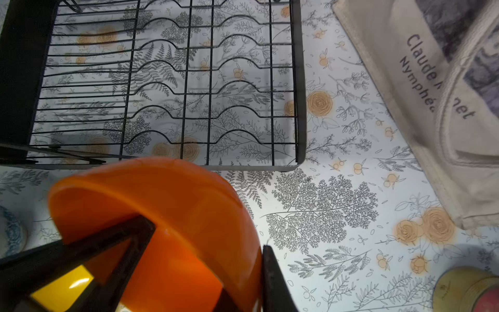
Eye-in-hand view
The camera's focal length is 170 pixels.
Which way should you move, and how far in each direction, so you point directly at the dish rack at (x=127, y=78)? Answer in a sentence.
I'd say 21.6 centimeters left and 6.7 centimeters up.

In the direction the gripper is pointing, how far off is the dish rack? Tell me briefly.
25.8 centimeters or so.

